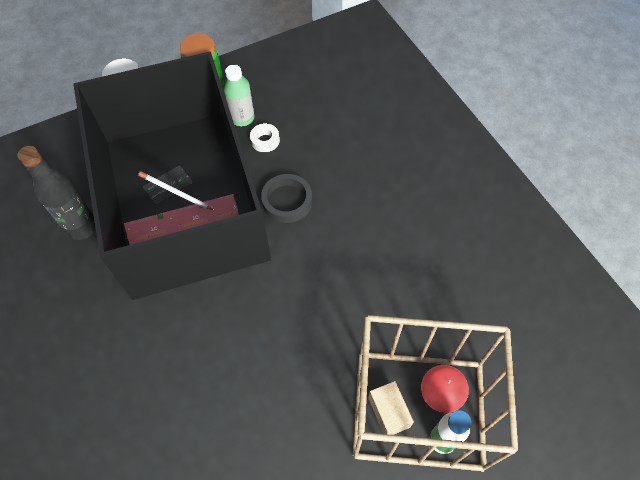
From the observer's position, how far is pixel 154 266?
0.97m

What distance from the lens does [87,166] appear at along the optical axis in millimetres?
985

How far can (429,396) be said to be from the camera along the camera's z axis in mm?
909

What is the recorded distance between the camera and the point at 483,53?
258.0 cm

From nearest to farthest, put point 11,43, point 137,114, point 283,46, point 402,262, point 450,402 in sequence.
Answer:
1. point 450,402
2. point 402,262
3. point 137,114
4. point 283,46
5. point 11,43

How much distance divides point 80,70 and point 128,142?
1585 mm

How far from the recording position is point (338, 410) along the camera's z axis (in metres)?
0.95

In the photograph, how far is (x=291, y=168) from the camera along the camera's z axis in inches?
46.69

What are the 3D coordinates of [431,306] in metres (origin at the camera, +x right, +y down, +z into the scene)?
(0.199, 0.118, 1.037)

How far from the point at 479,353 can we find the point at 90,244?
2.430 ft

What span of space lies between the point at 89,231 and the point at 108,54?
70.06 inches

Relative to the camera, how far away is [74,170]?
1.19m

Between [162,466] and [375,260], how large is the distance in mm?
502

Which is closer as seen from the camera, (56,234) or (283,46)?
(56,234)

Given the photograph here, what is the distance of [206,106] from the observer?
1.22 meters

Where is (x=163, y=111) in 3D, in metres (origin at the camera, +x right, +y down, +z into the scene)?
(-0.321, -0.264, 1.196)

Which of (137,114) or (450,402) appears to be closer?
(450,402)

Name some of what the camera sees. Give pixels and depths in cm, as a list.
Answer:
- card [170, 178]: 117.3 cm
